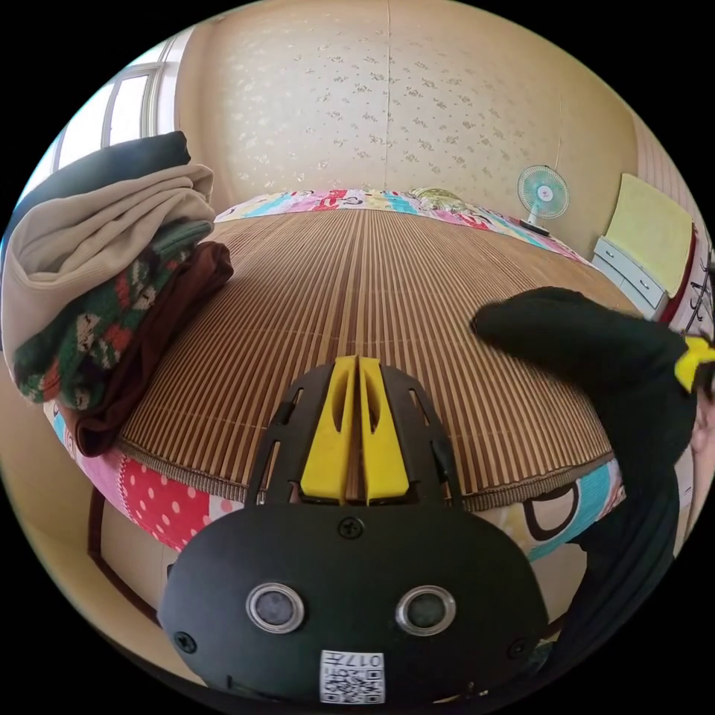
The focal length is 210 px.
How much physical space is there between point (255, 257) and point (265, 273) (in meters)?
0.101

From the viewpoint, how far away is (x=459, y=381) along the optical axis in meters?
0.186

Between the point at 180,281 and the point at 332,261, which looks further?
the point at 332,261

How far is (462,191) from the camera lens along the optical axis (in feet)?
3.802

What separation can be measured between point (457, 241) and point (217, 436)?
669 mm

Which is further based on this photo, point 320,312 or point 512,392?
point 320,312

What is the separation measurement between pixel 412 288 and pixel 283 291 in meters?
0.191

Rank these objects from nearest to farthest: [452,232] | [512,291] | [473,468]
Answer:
[473,468], [512,291], [452,232]

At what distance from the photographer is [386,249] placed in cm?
40.0

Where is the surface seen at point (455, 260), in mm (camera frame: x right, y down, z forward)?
(206, -224, 393)

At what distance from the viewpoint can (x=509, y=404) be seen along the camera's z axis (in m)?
0.169

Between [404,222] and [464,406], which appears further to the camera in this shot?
[404,222]

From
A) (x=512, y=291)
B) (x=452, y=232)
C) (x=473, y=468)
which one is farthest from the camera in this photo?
(x=452, y=232)

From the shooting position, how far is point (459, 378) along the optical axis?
0.618 ft

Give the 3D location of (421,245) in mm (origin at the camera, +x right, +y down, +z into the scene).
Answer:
(144, -279, 436)

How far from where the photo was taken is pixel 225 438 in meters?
0.141

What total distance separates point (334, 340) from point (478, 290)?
0.876 ft

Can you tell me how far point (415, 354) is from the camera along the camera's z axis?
0.207 m

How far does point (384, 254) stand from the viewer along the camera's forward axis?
0.381m

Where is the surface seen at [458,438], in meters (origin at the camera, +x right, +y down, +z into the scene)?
(0.078, 0.058, 0.149)

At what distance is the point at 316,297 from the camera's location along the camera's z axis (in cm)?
27.1

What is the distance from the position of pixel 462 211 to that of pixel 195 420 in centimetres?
140.8

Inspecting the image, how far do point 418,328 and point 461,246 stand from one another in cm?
41.4
